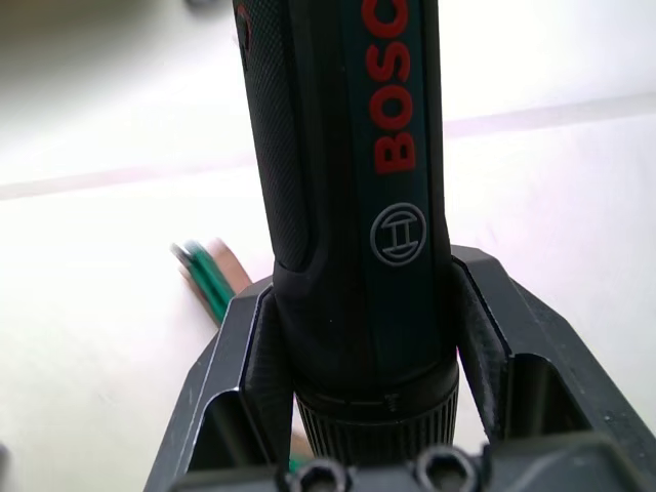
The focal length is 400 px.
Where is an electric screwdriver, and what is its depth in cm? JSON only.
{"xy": [342, 72], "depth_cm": 5.7}
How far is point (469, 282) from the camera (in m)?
0.07
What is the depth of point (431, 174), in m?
0.07
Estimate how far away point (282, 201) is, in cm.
6.6
